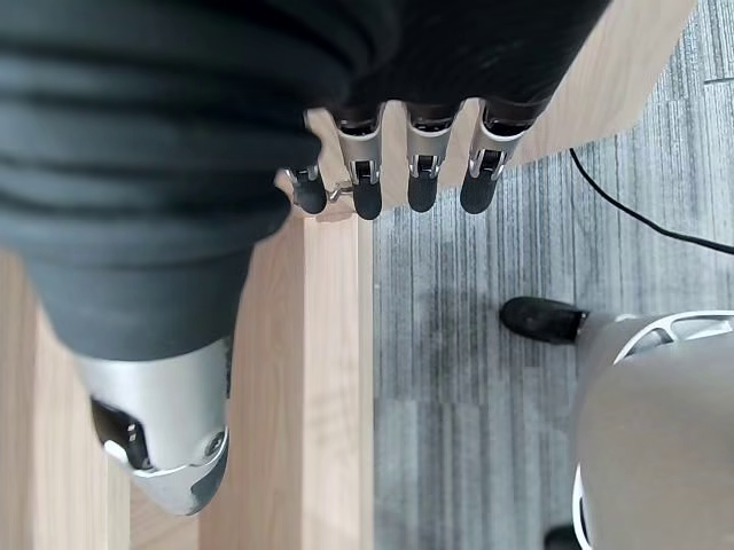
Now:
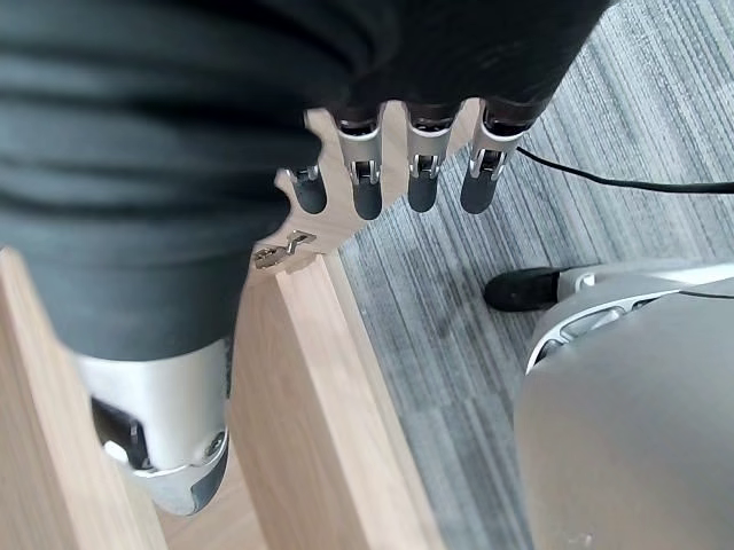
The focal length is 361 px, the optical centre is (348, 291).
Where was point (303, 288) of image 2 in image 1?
[327, 240]
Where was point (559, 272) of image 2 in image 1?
[581, 312]
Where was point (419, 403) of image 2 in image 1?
[398, 391]
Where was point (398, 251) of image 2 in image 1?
[432, 239]
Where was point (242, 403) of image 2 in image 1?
hidden
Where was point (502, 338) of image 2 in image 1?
[503, 357]
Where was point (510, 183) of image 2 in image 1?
[565, 213]
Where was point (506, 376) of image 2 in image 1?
[493, 394]
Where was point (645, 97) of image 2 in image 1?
[721, 177]
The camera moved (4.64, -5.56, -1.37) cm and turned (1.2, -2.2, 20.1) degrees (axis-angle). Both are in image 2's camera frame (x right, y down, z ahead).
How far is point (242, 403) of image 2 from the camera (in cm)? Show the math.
In image 1: hidden, so can't triangulate
Depth ~ 75.6 cm
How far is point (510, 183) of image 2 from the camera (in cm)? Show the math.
In image 1: (565, 213)
Lens distortion: small
Corrected for the turn = (565, 213) rotated by (-1.2, 2.2, -20.1) degrees = (543, 146)
Parallax in y = 146 - 183 = -37 px
Pixels from centre = 146 - 291 = -145 px
Depth = (focal length * move down - pixels from centre * move ahead) / parallax = (361 * (-5.56) - (-145) * (-1.37)) / (-37) = (-2007.16 - 198.65) / (-37) = -2205.81 / (-37) = 59.6 cm
